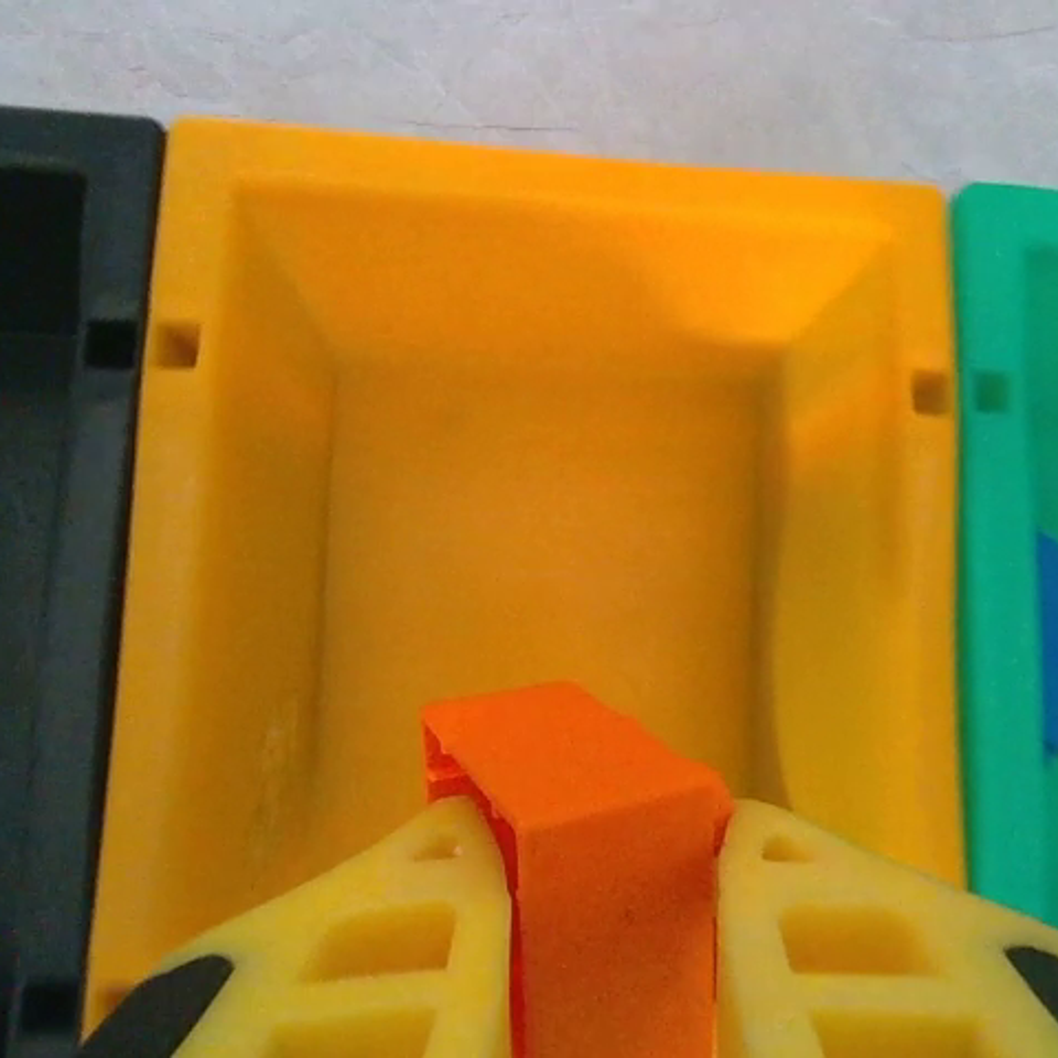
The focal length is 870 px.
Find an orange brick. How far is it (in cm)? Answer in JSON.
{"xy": [607, 825], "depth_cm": 7.5}
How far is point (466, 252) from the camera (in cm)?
14.2
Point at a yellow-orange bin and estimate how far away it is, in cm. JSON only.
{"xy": [499, 417], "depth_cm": 20.1}
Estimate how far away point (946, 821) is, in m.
0.13
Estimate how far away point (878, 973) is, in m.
0.06
